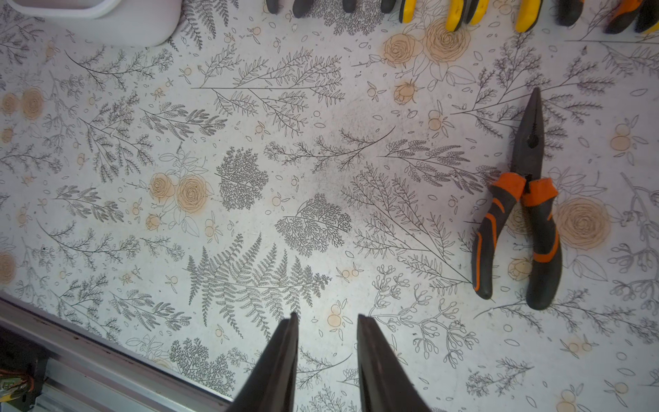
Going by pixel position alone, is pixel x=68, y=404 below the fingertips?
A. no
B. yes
B
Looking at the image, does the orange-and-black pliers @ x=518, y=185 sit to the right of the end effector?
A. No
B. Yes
B
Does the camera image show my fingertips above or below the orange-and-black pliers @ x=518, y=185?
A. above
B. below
B
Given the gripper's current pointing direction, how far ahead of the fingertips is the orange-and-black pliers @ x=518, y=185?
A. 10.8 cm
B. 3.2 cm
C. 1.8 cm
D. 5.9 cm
A
